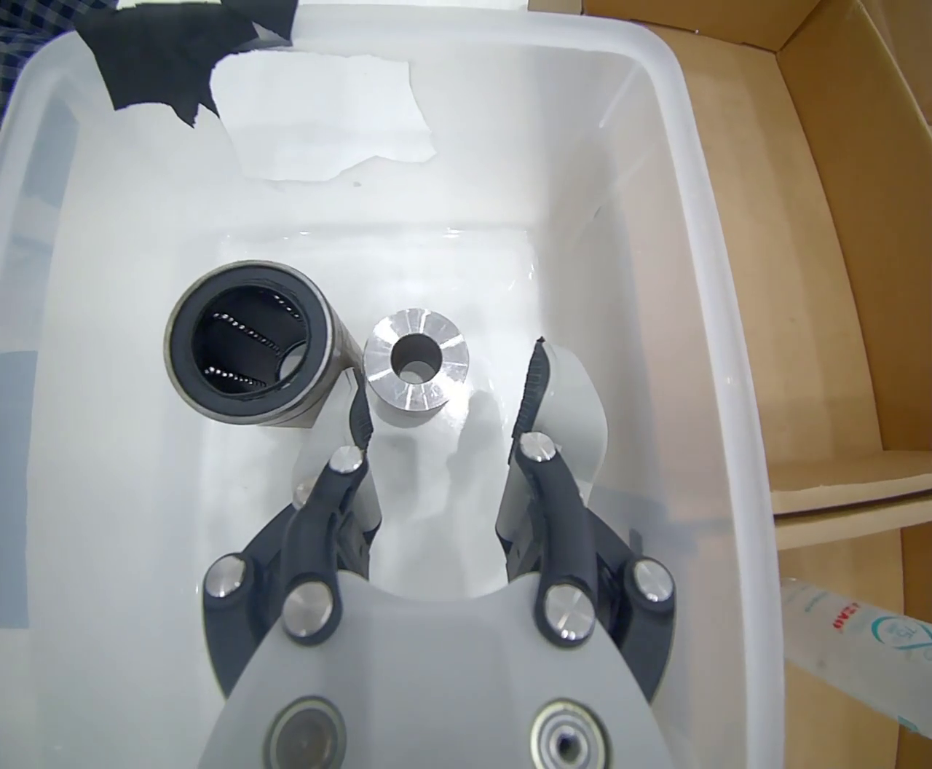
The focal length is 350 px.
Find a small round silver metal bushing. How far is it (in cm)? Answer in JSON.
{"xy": [416, 359], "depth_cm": 14.6}
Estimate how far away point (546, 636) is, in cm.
5.3
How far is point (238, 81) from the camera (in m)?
0.105
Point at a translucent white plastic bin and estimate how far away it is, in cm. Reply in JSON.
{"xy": [561, 212], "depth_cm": 16.3}
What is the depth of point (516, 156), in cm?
14.4
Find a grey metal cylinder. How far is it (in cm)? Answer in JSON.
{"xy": [257, 348], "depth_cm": 13.8}
